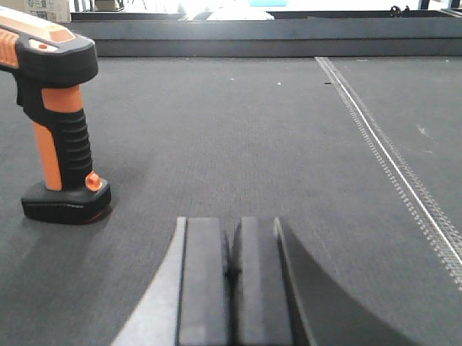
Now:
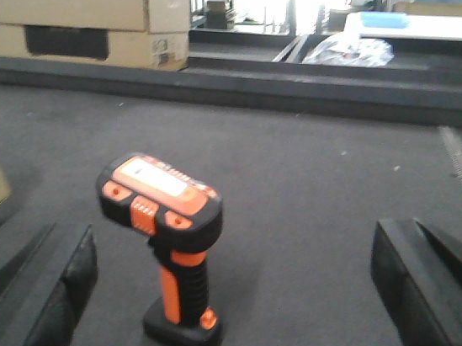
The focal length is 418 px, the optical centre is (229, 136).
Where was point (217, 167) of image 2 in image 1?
[106, 98]
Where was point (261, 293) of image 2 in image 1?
[153, 173]
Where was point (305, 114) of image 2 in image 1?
[195, 57]
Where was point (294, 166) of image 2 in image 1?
[185, 91]
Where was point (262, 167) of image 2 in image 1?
[153, 94]
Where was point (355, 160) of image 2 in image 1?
[243, 82]
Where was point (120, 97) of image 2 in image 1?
out of view
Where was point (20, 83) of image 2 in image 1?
out of view
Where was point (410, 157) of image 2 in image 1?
[291, 77]
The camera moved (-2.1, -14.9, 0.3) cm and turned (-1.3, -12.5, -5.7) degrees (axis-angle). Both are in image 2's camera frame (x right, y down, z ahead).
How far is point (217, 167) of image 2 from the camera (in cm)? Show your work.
Same point in image 1: (106, 98)
Lens distortion: small
Without the rotation = (106, 98) rotated by (1.3, 12.5, 5.7) degrees = (205, 83)
Parallax in y = 83 − 167 = -84 px
Pixels from centre = 83 − 136 = -53 px
Depth = (focal length × move down − pixels from centre × move ahead) ÷ parallax = (418 × (-14.9) − (-53) × 0.3) ÷ (-84) = (-6228.2 − (-15.9)) ÷ (-84) = -6212.3 ÷ (-84) = 74.0 cm
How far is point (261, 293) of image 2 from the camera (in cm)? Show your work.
Same point in image 1: (153, 173)
Lens distortion: small
Without the rotation = (153, 173) rotated by (1.3, 12.5, 5.7) degrees = (242, 160)
Parallax in y = 160 − 293 = -133 px
Pixels from centre = 160 − 136 = 24 px
Depth = (focal length × move down − pixels from centre × move ahead) ÷ parallax = (418 × (-14.9) − 24 × 0.3) ÷ (-133) = (-6228.2 − 7.2) ÷ (-133) = -6235.4 ÷ (-133) = 46.9 cm
